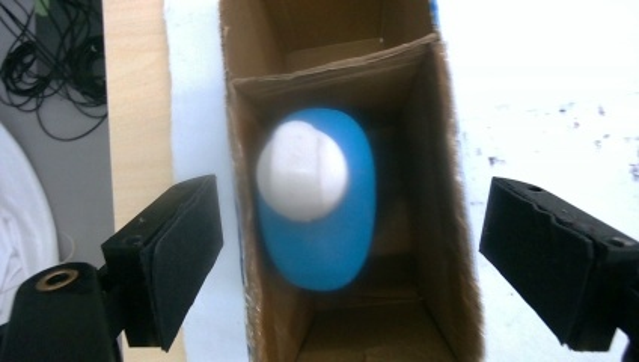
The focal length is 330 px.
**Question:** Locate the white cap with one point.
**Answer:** column 302, row 171

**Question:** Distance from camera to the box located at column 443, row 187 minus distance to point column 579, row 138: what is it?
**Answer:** -13.3 cm

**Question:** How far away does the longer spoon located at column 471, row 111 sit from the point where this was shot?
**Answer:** not in frame

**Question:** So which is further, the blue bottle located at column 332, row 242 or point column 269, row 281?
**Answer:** point column 269, row 281

